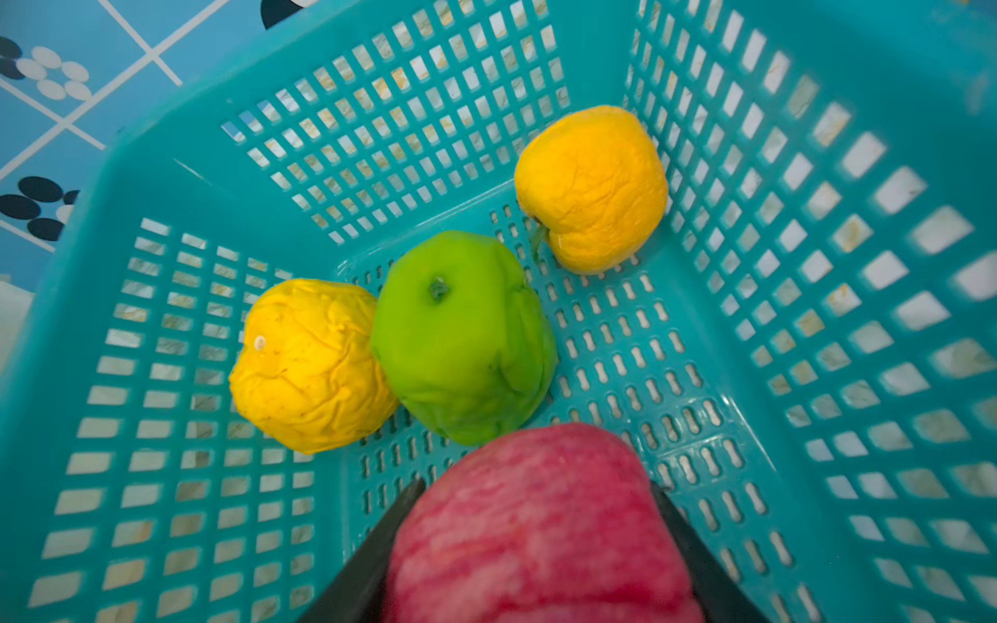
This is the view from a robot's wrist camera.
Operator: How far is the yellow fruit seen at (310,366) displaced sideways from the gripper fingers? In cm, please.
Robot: 7.7 centimeters left
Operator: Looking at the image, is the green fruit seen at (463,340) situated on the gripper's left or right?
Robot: Left
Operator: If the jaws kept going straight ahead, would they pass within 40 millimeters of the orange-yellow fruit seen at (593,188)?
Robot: No
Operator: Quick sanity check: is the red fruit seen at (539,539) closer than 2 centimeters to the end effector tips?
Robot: No
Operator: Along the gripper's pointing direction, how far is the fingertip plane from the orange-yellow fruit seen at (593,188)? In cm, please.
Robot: 7.1 centimeters
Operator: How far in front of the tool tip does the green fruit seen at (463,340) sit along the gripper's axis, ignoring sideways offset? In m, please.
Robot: 0.029 meters
